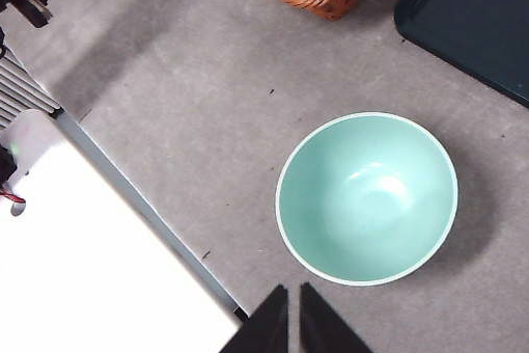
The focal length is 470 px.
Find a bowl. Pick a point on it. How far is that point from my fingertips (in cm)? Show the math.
Where the fingertips would meet: at (295, 300), depth ≈ 12.3 cm
Bowl: at (367, 189), depth ≈ 36.5 cm
Ahead = object depth - fingertip depth = 36.5 - 12.3 = 24.2 cm
Right of the fingertips ≈ 5.9 cm
Down from the fingertips ≈ -2.8 cm
Straight-line distance = √(ahead² + right² + down²) = √(24.2² + 5.9² + (-2.8)²) = 25.1 cm
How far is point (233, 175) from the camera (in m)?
0.409
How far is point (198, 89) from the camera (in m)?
0.456
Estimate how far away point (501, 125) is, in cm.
34.8
